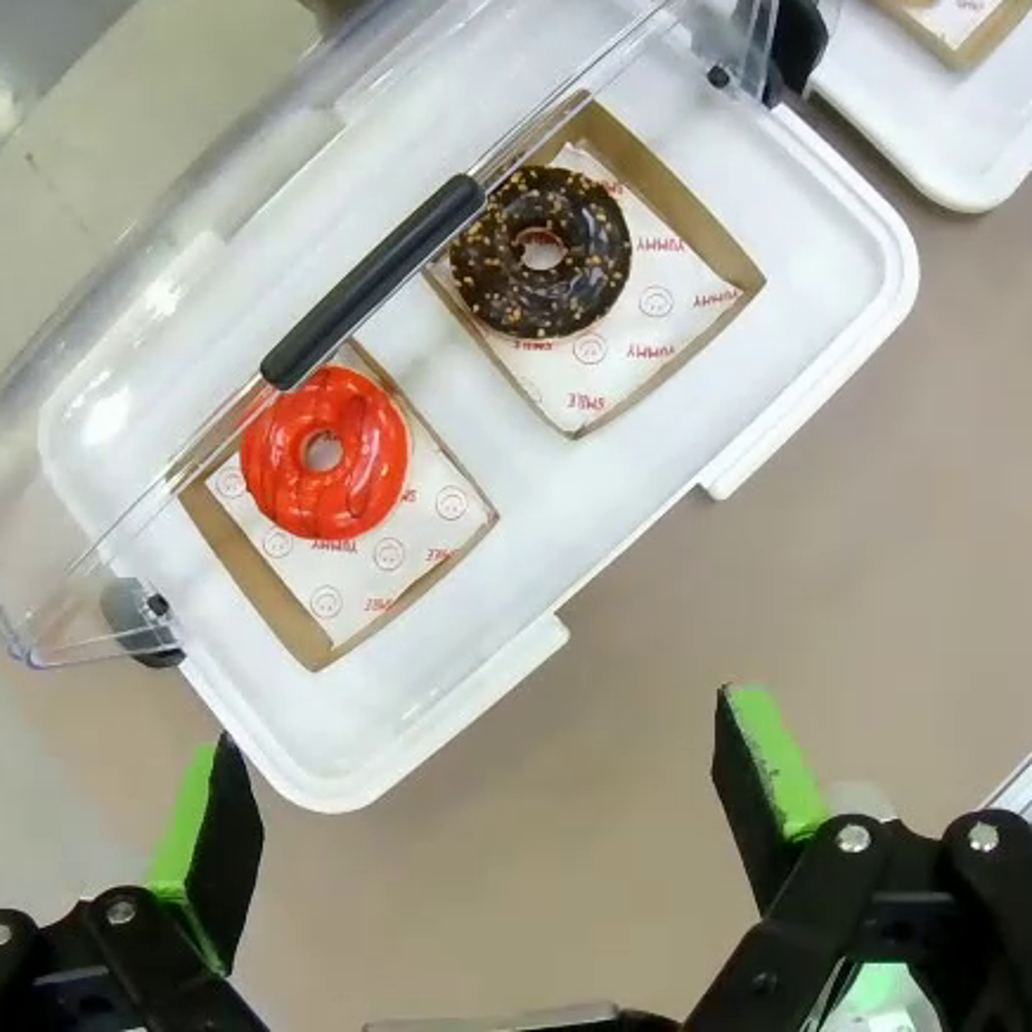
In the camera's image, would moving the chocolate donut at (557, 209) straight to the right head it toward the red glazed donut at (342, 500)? no
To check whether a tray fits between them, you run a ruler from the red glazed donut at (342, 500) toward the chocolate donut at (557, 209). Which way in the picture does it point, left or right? right
